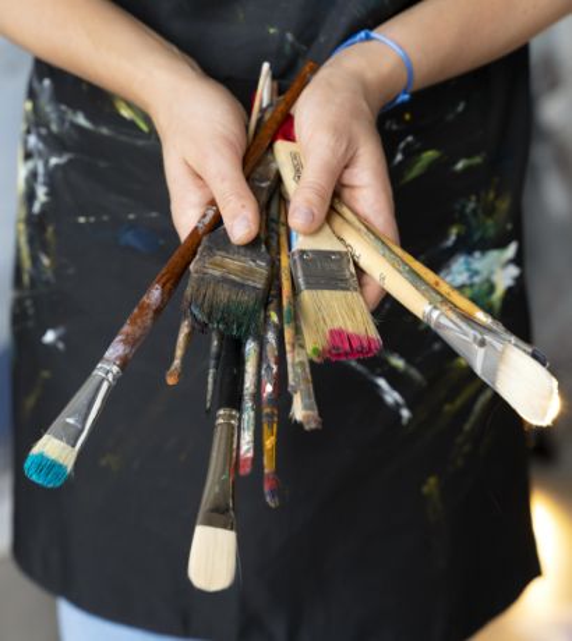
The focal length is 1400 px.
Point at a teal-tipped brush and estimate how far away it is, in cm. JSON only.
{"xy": [70, 429], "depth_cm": 80.9}
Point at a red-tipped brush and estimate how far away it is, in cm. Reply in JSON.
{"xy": [324, 279], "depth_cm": 88.3}
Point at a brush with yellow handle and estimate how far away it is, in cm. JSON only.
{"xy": [442, 314], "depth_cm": 84.2}
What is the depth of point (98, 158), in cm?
112.0
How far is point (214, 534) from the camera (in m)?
0.802
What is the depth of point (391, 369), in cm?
112.3
